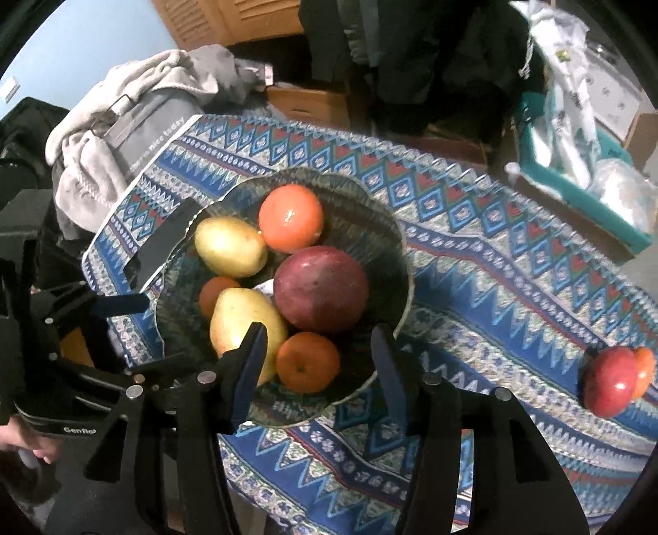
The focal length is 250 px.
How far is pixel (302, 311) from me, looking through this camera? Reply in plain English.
The photo places pixel (302, 311) at a depth of 178 mm.
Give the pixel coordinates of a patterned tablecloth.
(494, 264)
